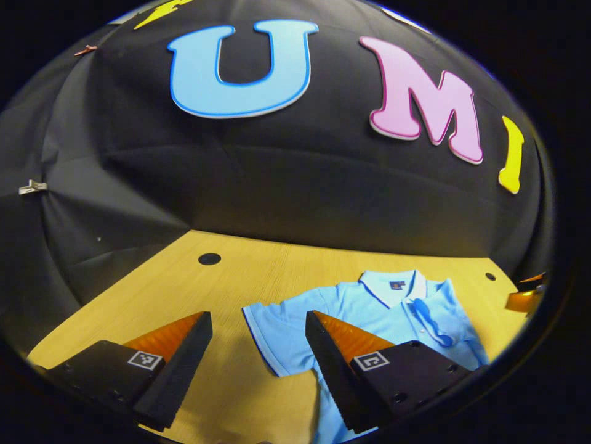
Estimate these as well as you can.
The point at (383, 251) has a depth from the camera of 480 mm.
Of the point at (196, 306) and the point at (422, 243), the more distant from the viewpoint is the point at (422, 243).
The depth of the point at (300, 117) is 312 mm.
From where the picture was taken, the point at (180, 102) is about 278 mm away.
